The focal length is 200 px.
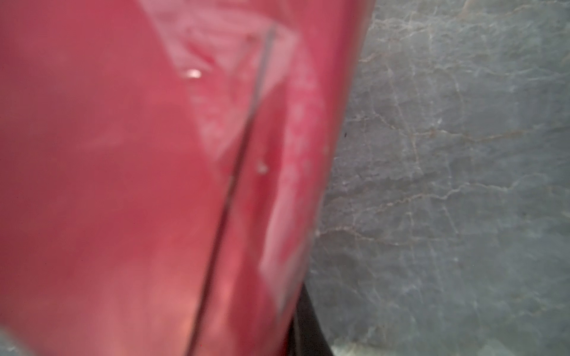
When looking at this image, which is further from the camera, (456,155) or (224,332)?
(456,155)

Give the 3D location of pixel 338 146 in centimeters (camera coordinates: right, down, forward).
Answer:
(2.7, -1.3, 10.7)

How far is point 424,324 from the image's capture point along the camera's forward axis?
0.10m

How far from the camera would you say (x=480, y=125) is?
3.80 inches

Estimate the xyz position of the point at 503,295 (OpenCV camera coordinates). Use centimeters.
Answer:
(9.8, 5.3, 9.1)

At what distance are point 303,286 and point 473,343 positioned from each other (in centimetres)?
8.6

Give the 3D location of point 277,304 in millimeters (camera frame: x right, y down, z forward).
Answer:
(-3, 39, 63)

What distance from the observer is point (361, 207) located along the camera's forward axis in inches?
4.08

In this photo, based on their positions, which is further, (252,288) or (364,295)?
(364,295)

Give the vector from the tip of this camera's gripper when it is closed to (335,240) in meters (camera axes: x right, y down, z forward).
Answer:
(0.026, -0.017, 0.010)

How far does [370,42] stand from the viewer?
0.11m

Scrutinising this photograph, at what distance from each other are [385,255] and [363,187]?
33 millimetres

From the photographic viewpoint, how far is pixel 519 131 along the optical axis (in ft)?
0.31

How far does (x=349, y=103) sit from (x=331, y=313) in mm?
103

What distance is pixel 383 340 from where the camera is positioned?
0.10m

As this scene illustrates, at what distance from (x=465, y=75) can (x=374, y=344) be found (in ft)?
0.43

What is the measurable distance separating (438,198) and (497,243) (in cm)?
3.1

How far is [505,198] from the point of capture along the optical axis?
9.3 cm

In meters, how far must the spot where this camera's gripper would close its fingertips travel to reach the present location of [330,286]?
0.03

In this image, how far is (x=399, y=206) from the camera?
10.1 centimetres

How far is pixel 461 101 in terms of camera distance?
98 mm

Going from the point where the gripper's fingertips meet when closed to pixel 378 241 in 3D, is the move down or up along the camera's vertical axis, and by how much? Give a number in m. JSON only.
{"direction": "up", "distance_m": 0.017}

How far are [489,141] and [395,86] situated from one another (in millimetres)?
50

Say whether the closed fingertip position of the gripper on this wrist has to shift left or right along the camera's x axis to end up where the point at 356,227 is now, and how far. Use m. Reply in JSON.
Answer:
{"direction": "right", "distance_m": 0.037}

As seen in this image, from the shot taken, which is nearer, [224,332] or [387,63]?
[224,332]
